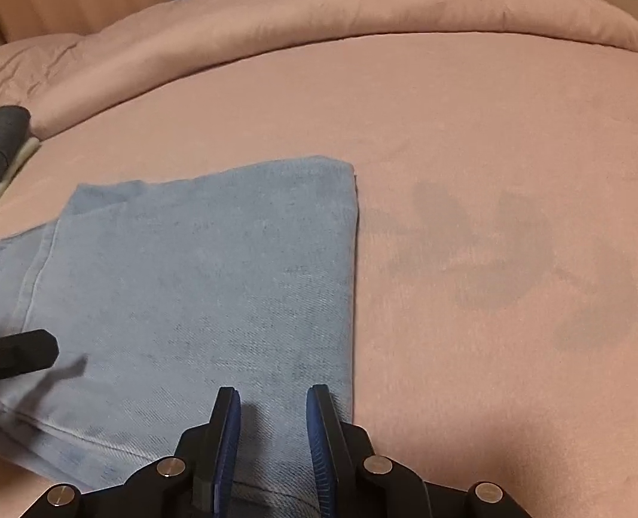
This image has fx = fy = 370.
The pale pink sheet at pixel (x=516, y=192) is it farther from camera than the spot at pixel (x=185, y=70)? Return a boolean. False
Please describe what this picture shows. The picture shows a folded denim item lying on soft bedding, with the dark jaws of a gripper visible at the bottom of the view.
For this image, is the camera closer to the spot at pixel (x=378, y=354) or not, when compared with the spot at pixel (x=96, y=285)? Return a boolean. True
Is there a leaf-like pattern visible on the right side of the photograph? Yes, a faint leaf-like pattern is visible there.
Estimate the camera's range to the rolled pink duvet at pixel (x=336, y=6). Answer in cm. ~44.4 cm
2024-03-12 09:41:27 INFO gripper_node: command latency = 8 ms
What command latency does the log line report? The log line reports a command latency of 8 ms.
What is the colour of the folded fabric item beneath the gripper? Light blue
